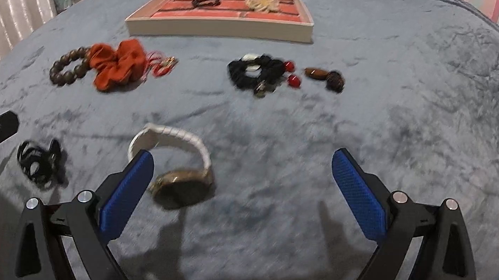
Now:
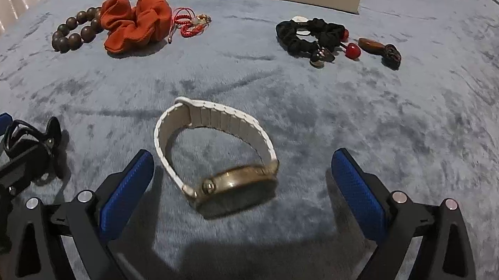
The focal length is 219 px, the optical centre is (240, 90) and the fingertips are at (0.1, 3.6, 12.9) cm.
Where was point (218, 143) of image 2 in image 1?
[175, 157]
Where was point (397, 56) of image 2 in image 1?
[339, 81]
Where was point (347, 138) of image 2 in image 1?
[277, 154]
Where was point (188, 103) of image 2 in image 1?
[152, 129]
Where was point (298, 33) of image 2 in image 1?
[248, 69]
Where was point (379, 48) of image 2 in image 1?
[322, 75]
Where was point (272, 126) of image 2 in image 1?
[215, 146]
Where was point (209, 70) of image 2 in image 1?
[172, 104]
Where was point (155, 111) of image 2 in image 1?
[132, 135]
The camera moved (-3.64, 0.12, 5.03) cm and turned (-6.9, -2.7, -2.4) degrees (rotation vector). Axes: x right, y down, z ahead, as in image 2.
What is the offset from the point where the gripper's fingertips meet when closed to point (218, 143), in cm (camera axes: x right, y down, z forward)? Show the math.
In image 1: (175, 157)
Lens distortion: too large to triangulate
Depth by eye ≈ 13.7 cm
Right of the camera = (x − centre x) × depth ÷ focal length = (218 − 240) × 13.7 ÷ 219 = -1.4 cm
Down from the camera = (y − centre y) × depth ÷ focal length = (143 − 90) × 13.7 ÷ 219 = 3.3 cm
From the fingertips = (right, down, depth) − fingertips = (-1.4, 3.3, 13.7) − (0.1, 3.6, 12.9) = (-1.5, -0.3, 0.8) cm
Would closing now pinch that exact spot? maybe
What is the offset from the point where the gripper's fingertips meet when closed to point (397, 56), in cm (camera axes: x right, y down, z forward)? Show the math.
In image 1: (339, 81)
Lens distortion: too large to triangulate
Depth by eye ≈ 19.3 cm
Right of the camera ≈ 17.3 cm
Down from the camera ≈ -3.8 cm
From the fingertips = (right, down, depth) − fingertips = (17.3, -3.8, 19.3) − (0.1, 3.6, 12.9) = (17.2, -7.4, 6.4) cm
Would closing now pinch that exact spot? no
